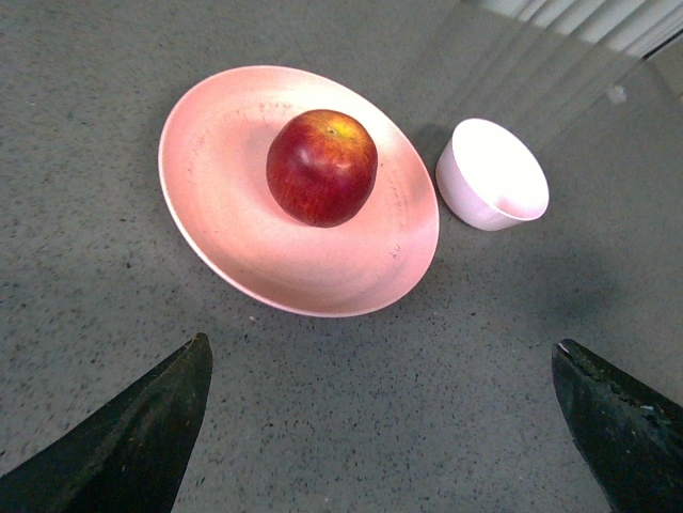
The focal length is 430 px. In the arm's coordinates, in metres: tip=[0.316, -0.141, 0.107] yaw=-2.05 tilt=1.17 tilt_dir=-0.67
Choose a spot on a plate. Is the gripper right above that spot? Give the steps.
Plate: at (347, 269)
Going straight down, the gripper lands at: (218, 462)
Error right in the image ≈ 0.069 m
Error up in the image ≈ 0.138 m
Image right, in the arm's axes = (cos(yaw), sin(yaw)) = (cos(-2.05), sin(-2.05)) = (-0.461, -0.887)
Image up, in the arm's axes = (-sin(yaw), cos(yaw)) = (0.887, -0.461)
Move = error right × image right + error up × image up = 0.069 × (-0.461, -0.887) + 0.138 × (0.887, -0.461) = (0.091, -0.125) m
Target = tip + move = (0.316, -0.141) + (0.091, -0.125) = (0.407, -0.266) m
Length of the move = √(0.091² + (-0.125)²) = 0.155 m
Lined up (within 0.02 m)? 0.155 ≥ 0.02, so no
